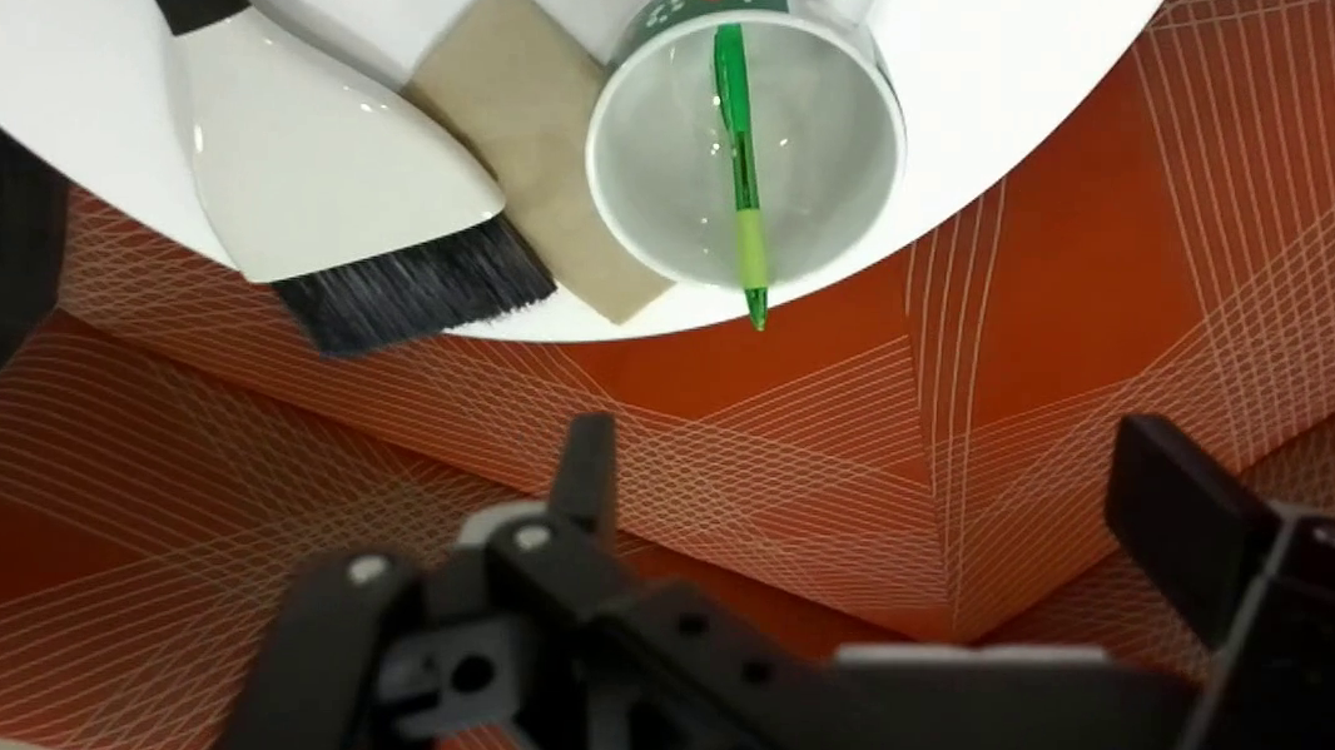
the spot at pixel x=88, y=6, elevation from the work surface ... 0 cm
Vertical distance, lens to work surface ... 39 cm
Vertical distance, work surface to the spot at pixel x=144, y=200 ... 0 cm
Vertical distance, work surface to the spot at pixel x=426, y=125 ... 2 cm
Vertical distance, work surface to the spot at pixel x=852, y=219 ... 7 cm
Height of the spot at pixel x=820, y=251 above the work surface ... 7 cm
